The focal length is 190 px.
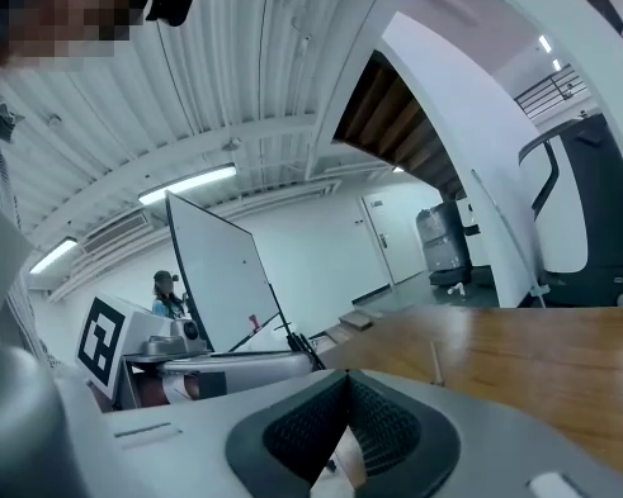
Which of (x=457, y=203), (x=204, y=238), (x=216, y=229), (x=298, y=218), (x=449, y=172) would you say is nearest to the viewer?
(x=204, y=238)

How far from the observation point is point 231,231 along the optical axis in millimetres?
1577

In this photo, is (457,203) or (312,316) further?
(312,316)

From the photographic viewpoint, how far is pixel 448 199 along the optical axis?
269.1 centimetres

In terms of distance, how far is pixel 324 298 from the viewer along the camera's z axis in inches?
130.22

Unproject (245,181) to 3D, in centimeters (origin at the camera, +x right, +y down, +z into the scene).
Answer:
(-108.5, -109.1, 309.0)

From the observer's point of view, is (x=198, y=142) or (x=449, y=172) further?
(x=449, y=172)

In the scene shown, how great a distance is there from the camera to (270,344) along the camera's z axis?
2760 mm

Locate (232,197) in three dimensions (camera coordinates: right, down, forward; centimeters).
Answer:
(-139.4, -92.0, 335.6)

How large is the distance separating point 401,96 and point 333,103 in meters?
0.755

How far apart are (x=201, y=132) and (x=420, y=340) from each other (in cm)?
256.6

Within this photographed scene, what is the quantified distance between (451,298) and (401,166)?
198.7 centimetres

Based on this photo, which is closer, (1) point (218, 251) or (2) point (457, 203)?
(1) point (218, 251)

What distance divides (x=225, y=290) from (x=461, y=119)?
6.229ft

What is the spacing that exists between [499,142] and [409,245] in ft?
9.386

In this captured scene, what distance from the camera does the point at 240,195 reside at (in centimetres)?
307.5

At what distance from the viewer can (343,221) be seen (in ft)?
11.914

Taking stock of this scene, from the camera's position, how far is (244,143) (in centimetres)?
228.1

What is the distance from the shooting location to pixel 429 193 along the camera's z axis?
13.045 ft

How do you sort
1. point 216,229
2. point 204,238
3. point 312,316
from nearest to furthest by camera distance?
point 204,238 → point 216,229 → point 312,316

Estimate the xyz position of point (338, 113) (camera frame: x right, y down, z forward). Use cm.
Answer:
(23.5, -149.4, 189.4)

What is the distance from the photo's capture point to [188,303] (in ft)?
2.600

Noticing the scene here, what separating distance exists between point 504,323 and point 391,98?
2.339 metres
